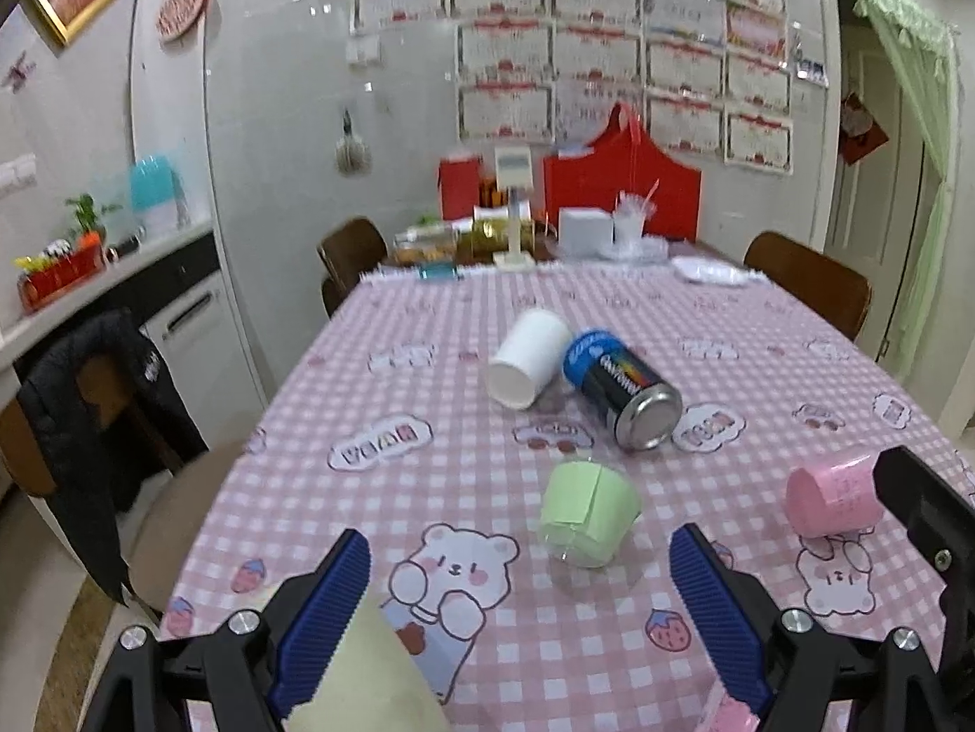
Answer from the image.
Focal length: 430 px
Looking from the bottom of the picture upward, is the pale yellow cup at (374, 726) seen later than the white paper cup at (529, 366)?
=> No
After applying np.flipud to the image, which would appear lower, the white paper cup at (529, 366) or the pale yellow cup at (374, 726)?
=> The white paper cup
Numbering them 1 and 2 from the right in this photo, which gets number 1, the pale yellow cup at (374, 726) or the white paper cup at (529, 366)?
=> The white paper cup
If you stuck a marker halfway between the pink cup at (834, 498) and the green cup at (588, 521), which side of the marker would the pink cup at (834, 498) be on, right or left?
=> Right
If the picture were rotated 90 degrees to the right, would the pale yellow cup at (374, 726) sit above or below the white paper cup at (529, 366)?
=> Above
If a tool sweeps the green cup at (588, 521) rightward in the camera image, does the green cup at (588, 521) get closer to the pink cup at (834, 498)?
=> Yes
